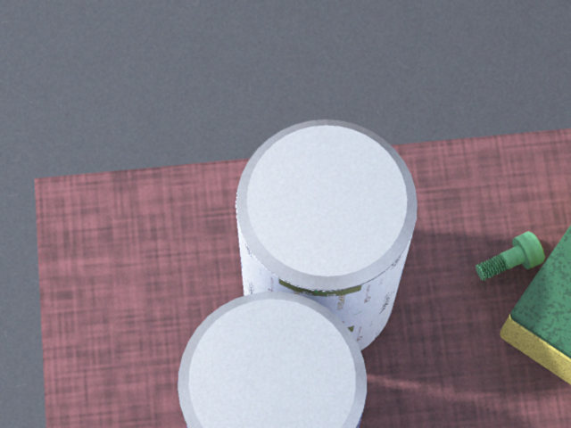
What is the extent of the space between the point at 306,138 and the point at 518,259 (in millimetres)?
147

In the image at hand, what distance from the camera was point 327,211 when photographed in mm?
516

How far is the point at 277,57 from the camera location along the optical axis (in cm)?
151.0

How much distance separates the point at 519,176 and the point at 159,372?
185 mm

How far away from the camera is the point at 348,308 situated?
539 mm

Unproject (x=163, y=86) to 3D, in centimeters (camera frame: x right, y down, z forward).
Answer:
(-12.8, -13.3, 149.9)

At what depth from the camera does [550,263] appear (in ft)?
1.96

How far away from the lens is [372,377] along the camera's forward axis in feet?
2.04

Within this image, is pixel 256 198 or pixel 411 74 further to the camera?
pixel 411 74

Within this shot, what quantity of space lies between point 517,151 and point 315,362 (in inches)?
7.91

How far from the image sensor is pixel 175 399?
0.62 meters

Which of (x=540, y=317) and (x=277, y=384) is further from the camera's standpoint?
(x=540, y=317)

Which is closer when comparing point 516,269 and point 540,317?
point 540,317

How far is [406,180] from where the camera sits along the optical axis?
521mm

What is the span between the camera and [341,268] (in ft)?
1.67

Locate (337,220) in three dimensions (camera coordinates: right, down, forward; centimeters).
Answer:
(1.9, 0.2, 51.5)

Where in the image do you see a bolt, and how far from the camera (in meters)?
(513,257), 0.626 meters

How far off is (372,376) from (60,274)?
0.14 meters
